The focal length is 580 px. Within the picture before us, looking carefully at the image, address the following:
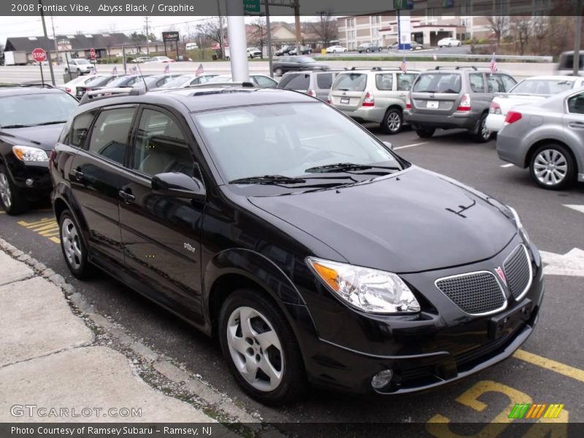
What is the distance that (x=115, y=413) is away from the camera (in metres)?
3.26

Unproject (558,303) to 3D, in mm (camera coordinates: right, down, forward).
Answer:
(2121, 672, 4586)

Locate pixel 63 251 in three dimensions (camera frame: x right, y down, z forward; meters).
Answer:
(-2.30, 0.33, 5.79)

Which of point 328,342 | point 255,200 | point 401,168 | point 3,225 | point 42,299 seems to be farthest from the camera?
point 3,225

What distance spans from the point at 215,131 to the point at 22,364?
6.71ft

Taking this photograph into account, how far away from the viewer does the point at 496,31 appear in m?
52.8

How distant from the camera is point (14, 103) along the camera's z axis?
928 centimetres

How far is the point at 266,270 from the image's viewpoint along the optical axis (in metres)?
3.05

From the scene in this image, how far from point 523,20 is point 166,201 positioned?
4821 centimetres

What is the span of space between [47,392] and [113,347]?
67 centimetres

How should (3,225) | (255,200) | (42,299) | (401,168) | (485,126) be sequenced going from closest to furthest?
1. (255,200)
2. (401,168)
3. (42,299)
4. (3,225)
5. (485,126)

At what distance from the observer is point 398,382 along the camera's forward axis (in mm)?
2812

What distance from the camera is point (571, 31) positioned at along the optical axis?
36812 millimetres

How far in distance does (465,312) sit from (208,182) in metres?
1.71

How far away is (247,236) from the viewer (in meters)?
3.22

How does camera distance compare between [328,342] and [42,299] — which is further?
[42,299]

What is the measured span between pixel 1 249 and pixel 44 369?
3560 mm

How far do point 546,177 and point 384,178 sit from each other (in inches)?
220

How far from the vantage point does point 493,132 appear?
1311 centimetres

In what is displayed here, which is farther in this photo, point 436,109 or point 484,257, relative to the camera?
point 436,109

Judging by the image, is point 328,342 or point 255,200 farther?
point 255,200

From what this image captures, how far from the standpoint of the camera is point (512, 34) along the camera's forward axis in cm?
4819

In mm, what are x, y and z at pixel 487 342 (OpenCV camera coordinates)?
(1007, 638, 2967)
